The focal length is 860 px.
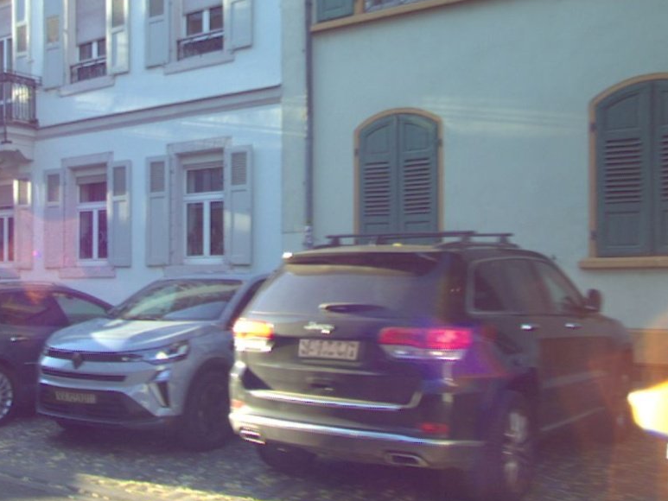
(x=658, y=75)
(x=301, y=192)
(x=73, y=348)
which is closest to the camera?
(x=73, y=348)

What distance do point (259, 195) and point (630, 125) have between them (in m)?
5.30

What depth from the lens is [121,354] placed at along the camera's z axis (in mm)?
7020

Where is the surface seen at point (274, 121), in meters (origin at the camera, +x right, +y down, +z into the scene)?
(-0.96, -2.00, 13.95)

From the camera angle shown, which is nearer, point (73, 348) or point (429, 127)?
point (73, 348)

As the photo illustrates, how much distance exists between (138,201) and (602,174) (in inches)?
297

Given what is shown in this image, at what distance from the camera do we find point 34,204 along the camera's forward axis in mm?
16525

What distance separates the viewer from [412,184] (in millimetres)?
12899

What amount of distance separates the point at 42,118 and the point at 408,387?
13014 millimetres

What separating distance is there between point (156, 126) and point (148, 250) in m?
2.15

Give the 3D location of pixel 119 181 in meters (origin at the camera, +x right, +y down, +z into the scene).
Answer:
(-3.88, -1.24, 15.45)

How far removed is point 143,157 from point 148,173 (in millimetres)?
345

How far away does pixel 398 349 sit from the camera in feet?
18.2

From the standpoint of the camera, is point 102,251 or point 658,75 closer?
point 658,75

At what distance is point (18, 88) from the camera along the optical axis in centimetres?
1675

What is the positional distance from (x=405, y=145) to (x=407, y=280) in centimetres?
741

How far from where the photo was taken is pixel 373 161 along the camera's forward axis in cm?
1319

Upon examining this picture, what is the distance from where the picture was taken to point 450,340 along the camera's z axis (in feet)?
17.9

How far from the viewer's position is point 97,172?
1600 centimetres

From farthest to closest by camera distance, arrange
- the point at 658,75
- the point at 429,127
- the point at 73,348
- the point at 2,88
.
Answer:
the point at 2,88 > the point at 429,127 > the point at 658,75 > the point at 73,348

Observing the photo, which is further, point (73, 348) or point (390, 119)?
point (390, 119)

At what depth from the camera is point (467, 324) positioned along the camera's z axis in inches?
223

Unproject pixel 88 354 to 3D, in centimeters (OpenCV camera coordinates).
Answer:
(-204, 85, 702)
